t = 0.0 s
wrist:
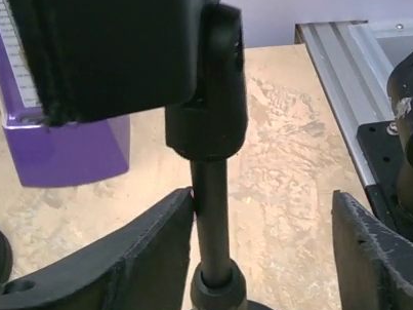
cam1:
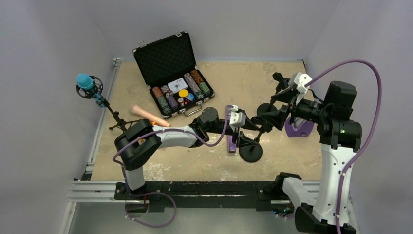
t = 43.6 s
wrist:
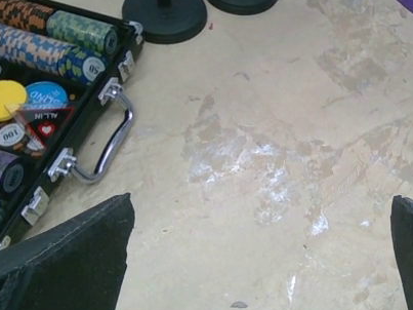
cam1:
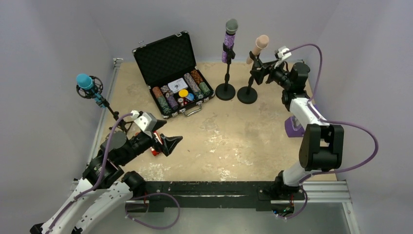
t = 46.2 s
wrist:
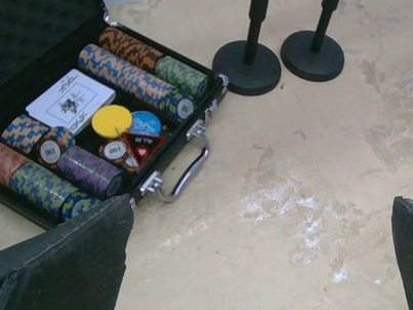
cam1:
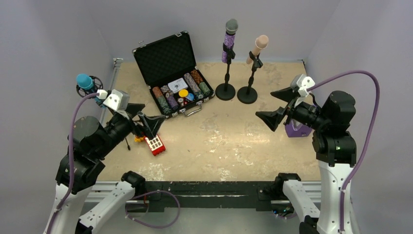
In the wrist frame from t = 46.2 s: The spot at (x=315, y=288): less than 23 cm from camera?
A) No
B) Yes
A) No

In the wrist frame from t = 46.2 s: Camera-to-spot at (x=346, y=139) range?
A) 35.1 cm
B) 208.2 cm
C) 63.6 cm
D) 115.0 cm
C) 63.6 cm

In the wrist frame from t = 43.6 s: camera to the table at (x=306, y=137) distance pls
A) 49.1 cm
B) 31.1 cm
A) 49.1 cm

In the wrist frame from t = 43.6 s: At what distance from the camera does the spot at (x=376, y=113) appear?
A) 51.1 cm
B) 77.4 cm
A) 51.1 cm

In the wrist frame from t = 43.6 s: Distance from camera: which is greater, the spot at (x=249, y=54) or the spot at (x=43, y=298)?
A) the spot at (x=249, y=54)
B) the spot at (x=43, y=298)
A) the spot at (x=249, y=54)

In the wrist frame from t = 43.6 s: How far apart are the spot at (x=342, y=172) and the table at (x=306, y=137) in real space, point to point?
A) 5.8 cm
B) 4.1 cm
A) 5.8 cm

